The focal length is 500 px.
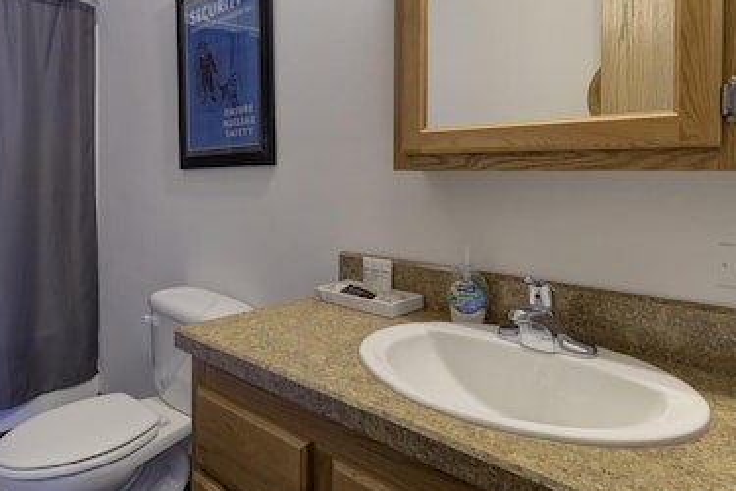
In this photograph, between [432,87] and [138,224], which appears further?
[138,224]

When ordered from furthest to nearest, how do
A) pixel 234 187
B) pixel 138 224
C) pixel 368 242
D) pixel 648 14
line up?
1. pixel 138 224
2. pixel 234 187
3. pixel 368 242
4. pixel 648 14

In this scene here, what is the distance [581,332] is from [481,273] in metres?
0.21

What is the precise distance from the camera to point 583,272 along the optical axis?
1.09 metres

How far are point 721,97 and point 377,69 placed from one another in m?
0.68

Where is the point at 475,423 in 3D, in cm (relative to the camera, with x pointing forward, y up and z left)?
(74, -22, -13)

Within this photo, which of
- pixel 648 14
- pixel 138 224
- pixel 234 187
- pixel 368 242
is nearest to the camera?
pixel 648 14

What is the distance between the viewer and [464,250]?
1.21m

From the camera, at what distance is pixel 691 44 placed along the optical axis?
2.77 ft

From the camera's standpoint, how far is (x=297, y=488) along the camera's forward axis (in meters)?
0.87

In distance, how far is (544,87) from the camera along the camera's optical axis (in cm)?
103

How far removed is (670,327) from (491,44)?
618 millimetres

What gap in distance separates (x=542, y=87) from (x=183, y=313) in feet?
4.04

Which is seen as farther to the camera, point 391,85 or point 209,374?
point 391,85

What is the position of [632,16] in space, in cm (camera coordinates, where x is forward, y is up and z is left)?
(93, 40, -44)

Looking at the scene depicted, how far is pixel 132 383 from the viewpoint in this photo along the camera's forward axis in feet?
7.08

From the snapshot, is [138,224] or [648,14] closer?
[648,14]

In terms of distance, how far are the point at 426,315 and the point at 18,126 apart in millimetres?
1926

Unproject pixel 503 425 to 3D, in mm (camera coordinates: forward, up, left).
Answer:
(726, -220, -159)

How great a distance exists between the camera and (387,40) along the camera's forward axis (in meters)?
1.24

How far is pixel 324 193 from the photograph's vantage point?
1425 millimetres

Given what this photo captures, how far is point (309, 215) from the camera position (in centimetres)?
147

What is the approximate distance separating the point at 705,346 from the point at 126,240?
2007 millimetres
